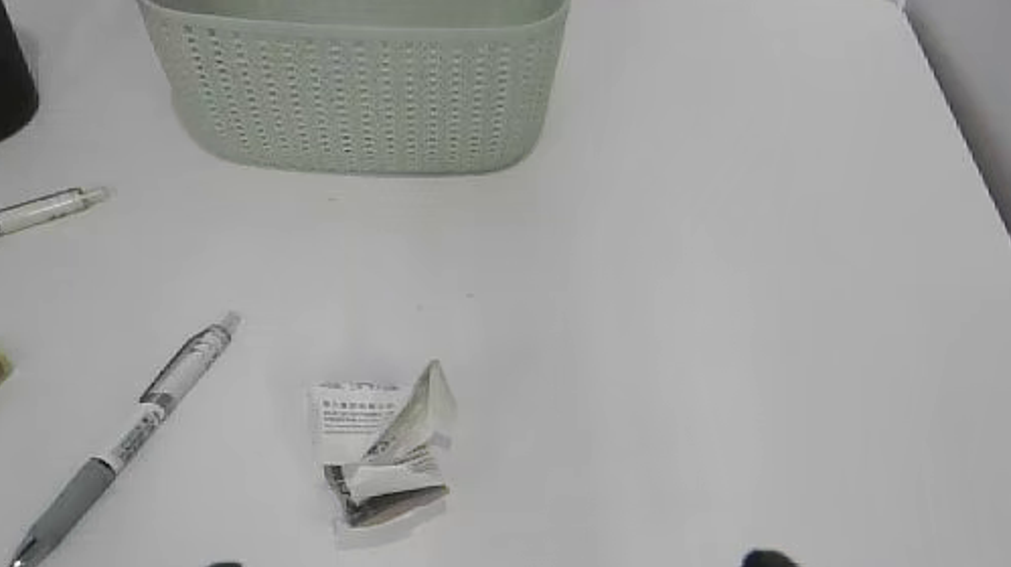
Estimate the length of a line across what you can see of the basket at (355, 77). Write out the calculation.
Physical span ≈ 18.8 cm
Opposite edges: (167, 75), (554, 75)
Apparent span = 554 - 167 = 387 px
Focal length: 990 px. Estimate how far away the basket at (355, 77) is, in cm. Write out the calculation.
Depth = focal length × physical span / apparent span = 990 × 18.8 / 387 = 48.1 cm
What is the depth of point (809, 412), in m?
0.436
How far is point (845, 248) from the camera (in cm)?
50.2
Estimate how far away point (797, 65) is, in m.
0.598
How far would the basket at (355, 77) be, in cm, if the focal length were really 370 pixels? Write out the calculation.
Depth = focal length × physical span / apparent span = 370 × 18.8 / 387 = 18.0 cm
